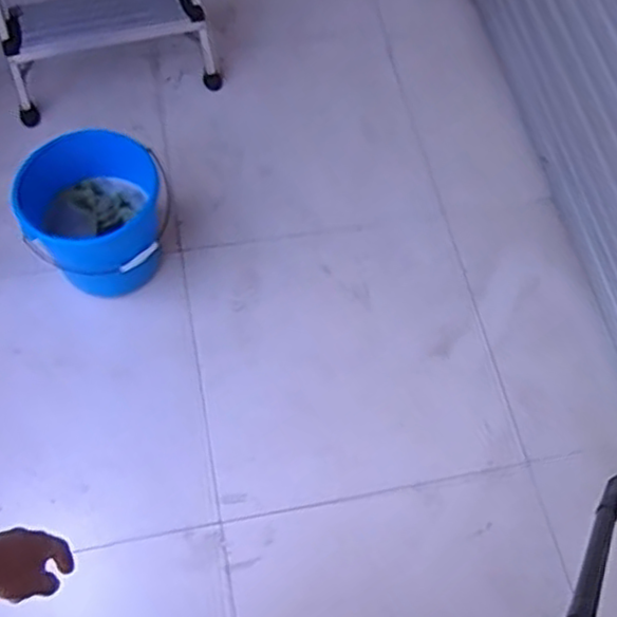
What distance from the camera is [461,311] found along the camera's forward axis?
5.207ft

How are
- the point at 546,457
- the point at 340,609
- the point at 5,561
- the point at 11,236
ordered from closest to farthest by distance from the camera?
1. the point at 5,561
2. the point at 340,609
3. the point at 546,457
4. the point at 11,236

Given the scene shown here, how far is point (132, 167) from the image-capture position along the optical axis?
5.004ft

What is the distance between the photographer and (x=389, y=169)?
5.625ft

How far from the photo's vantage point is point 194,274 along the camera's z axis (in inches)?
62.56

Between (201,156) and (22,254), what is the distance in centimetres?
45.0

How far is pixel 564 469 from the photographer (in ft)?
4.557

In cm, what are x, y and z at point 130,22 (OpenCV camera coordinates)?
(-41.6, -66.7, 173.3)

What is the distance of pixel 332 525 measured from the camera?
133.6cm

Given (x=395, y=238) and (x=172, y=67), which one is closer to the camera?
(x=395, y=238)

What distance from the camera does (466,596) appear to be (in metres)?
1.280

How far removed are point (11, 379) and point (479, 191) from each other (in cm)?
114.3

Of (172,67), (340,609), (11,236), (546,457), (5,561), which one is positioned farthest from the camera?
(172,67)

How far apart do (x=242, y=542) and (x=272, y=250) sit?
622 millimetres

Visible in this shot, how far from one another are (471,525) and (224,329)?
2.064 ft

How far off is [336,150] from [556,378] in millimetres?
711

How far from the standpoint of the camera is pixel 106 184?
150.6cm

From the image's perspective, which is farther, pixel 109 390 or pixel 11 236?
pixel 11 236

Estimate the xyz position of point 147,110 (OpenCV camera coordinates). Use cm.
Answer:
(-38.7, -47.5, 177.4)

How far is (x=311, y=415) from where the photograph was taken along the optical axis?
1.467 m

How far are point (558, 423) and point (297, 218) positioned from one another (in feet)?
2.298

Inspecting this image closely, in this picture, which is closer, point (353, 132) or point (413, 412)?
point (413, 412)

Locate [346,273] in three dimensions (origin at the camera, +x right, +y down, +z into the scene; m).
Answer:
(0.082, -0.077, 1.586)
